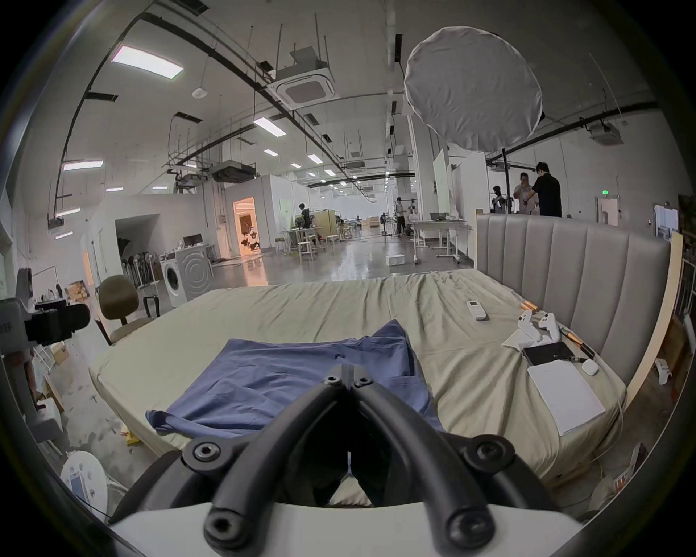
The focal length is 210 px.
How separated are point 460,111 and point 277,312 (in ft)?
4.997

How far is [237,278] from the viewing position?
413.2 centimetres

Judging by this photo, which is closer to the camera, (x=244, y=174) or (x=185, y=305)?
(x=185, y=305)

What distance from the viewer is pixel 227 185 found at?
6816 mm

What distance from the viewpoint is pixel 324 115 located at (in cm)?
582.3

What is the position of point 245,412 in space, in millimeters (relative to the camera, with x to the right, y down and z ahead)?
(-221, 286, 344)

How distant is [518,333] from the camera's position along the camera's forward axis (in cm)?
48.0

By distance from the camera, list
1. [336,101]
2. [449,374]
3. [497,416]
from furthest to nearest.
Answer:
1. [336,101]
2. [449,374]
3. [497,416]

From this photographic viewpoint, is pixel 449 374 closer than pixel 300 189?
Yes

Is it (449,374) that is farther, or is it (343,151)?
(343,151)

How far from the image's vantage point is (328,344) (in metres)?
0.578

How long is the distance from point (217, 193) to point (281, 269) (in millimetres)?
5237

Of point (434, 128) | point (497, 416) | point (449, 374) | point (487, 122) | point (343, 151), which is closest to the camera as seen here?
point (497, 416)

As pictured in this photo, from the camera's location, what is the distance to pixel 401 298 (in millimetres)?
887

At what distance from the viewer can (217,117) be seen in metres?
4.264

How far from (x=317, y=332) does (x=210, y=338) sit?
0.444 metres

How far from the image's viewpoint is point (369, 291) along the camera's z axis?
3.377 ft

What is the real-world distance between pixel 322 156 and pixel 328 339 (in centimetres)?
820.3

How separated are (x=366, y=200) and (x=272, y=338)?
7.240m

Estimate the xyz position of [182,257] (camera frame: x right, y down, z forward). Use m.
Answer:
(-2.233, -0.285, 2.187)

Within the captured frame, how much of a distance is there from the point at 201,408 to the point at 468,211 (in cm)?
387.9

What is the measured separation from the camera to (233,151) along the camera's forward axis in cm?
600.1

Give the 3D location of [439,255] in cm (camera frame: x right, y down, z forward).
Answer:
(181.0, -45.7, 383.4)
